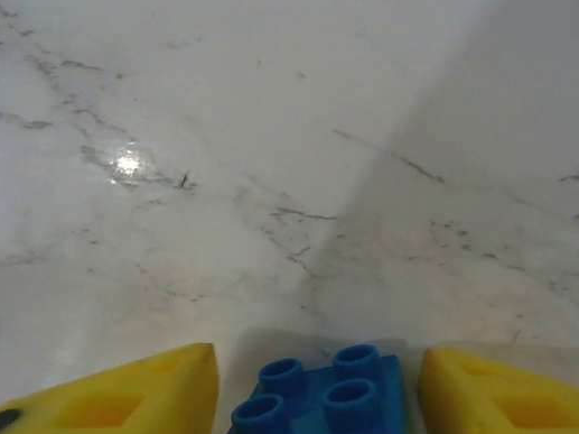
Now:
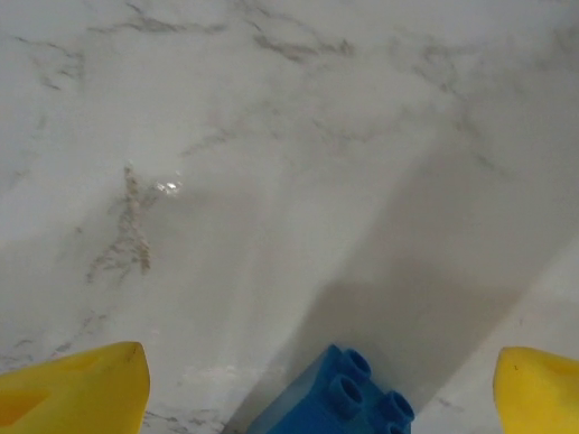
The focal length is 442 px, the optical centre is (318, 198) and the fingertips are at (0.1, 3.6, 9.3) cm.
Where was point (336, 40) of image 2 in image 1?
[178, 174]
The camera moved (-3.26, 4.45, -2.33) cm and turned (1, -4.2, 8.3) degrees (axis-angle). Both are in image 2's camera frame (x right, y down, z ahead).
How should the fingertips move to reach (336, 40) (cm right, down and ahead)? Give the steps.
Same point in image 1: (178, 174)
Lens distortion: small
With the camera's turn undone = (178, 174) rotated by (-1, 4.2, -8.3) degrees = (211, 200)
Shift in y = 200 - 40 = 160 px
Pixels from centre = 200 - 198 = 2 px
Depth = (focal length * move down - pixels from centre * move ahead) / shift = (442 * 4.45 - 2 * (-2.33)) / 160 = (1966.9 - (-4.66)) / 160 = 1971.56 / 160 = 12.3 cm
Right of the camera = (x - centre x) * depth / focal length = (336 - 318) * 12.3 / 442 = 0.5 cm
Down from the camera = (y - centre y) * depth / focal length = (40 - 198) * 12.3 / 442 = -4.4 cm
From the fingertips = (right, down, depth) - fingertips = (0.5, -4.4, 12.3) - (0.1, 3.6, 9.3) = (0.4, -8.0, 3.0) cm
Between the fingers? no
